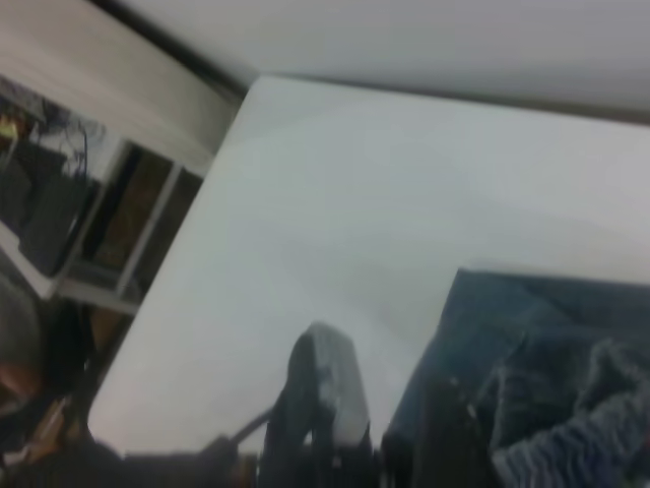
Let me know how far beyond the surface at (245, 290) the surface at (65, 271) sits along the viewing direction. I need it in centimetres.
78.2
Checking: how far is the surface at (78, 238) from my camera right now (centimetres)?
151.5
Check whether the distance from the camera to the surface at (623, 180) is below 100 centimeters.
Yes.
